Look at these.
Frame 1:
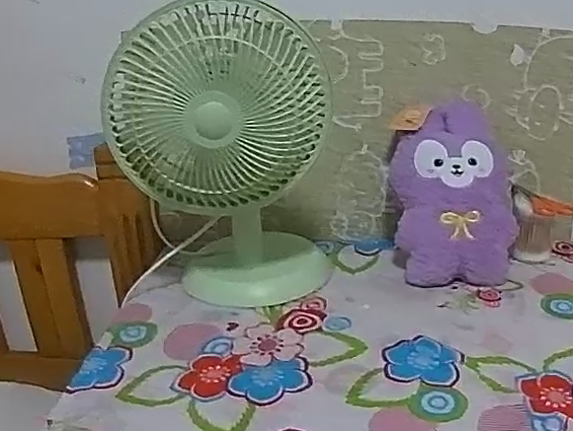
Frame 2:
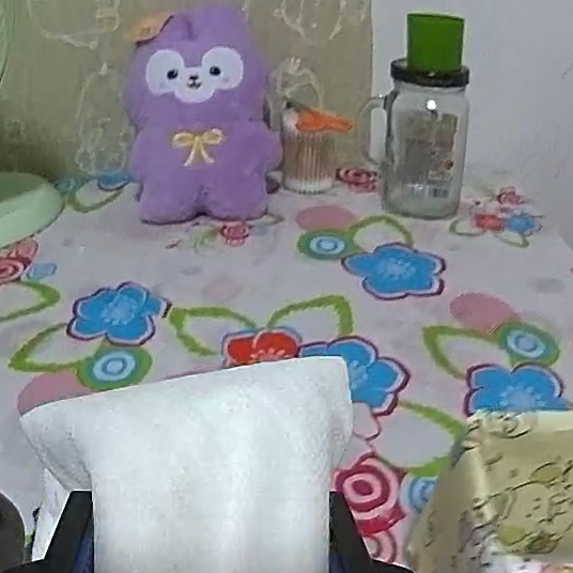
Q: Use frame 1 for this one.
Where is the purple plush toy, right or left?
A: Right
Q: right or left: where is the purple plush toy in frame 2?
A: Left
